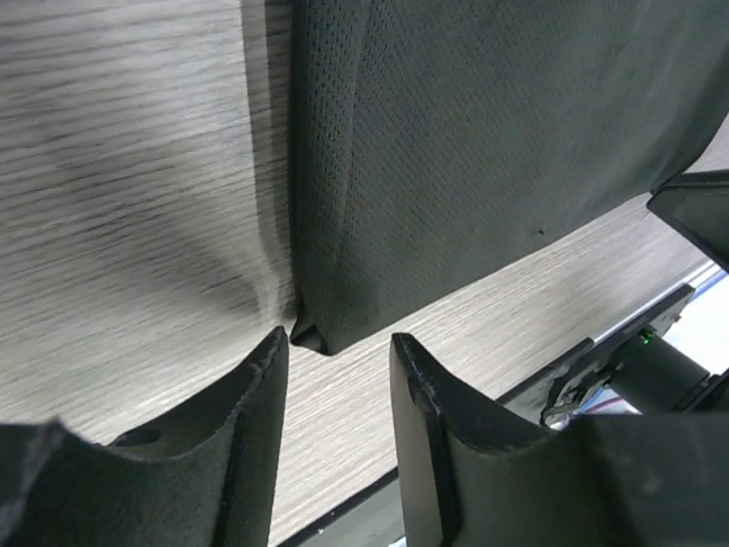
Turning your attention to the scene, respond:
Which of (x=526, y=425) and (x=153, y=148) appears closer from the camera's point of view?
(x=526, y=425)

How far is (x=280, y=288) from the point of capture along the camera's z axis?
14.9 cm

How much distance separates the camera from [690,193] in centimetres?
24.5

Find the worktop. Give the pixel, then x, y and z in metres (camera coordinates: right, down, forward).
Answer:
[90,220], at (-0.055, -0.011, 0.102)

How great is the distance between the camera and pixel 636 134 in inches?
8.61

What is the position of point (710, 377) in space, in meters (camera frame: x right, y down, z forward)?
(0.287, 0.087, 0.429)

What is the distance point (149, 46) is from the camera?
3.55 inches

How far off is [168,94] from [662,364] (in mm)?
449

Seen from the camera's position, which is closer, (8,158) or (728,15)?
(8,158)

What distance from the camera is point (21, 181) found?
3.55 inches

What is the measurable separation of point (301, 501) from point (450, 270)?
0.471 ft

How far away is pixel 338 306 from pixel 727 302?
0.709 m

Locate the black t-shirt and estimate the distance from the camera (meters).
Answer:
[484, 128], 0.154 meters

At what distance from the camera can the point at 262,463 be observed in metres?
0.094

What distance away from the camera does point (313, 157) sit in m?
0.119

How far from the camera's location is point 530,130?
0.554 ft

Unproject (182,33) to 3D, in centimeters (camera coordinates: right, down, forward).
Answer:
(-3.3, -4.4, 9.2)

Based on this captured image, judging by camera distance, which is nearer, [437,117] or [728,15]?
[437,117]

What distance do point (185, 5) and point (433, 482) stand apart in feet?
0.292
